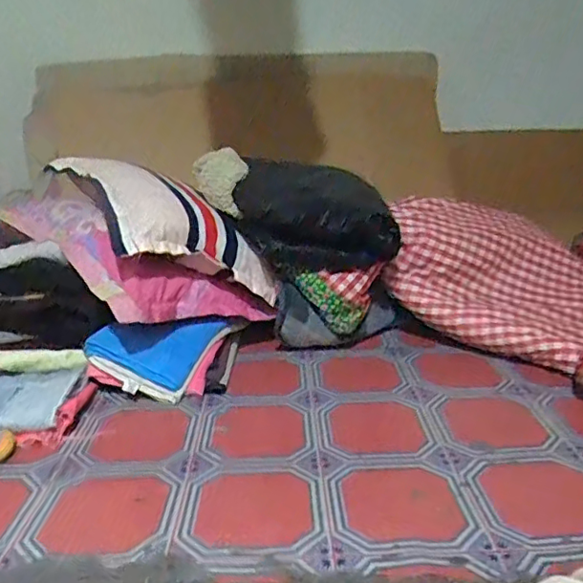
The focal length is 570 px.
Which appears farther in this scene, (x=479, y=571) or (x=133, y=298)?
(x=133, y=298)

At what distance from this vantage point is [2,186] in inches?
86.73

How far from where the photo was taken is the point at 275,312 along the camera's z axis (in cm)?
104.1

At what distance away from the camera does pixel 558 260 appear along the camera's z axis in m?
1.170

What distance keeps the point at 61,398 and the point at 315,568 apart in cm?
46.6

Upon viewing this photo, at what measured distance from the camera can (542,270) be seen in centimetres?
114.3

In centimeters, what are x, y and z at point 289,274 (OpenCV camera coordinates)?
(-0.4, -2.9, 100.4)

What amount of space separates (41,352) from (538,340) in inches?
33.10

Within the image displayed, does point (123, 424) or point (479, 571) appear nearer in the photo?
point (479, 571)

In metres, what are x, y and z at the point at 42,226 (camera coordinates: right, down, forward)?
(-0.455, -0.120, 1.042)

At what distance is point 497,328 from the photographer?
995 millimetres

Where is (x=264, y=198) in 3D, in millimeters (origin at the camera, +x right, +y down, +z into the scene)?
(-46, -158, 966)

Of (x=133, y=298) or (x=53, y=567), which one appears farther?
(x=133, y=298)

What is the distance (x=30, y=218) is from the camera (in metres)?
1.067

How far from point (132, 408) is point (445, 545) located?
1.697 feet

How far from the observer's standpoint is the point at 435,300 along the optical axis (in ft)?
3.498

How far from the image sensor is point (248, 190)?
0.983m

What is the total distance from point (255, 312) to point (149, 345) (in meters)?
0.210

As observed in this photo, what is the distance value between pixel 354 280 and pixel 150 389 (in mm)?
388

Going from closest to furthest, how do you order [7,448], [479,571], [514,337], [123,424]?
[479,571] → [7,448] → [123,424] → [514,337]

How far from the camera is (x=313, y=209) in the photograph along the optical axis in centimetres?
92.1

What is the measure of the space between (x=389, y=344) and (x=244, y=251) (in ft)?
1.112

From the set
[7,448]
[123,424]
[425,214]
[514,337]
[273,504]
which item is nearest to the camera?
[273,504]
